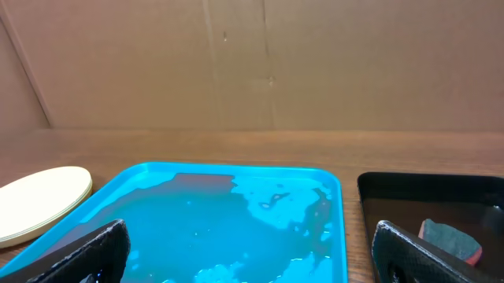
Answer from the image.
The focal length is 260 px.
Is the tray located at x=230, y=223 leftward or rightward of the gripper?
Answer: Left.
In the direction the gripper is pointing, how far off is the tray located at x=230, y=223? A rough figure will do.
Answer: 0.21 metres.
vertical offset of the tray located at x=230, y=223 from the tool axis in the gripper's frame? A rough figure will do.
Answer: Down: 0.19 metres.
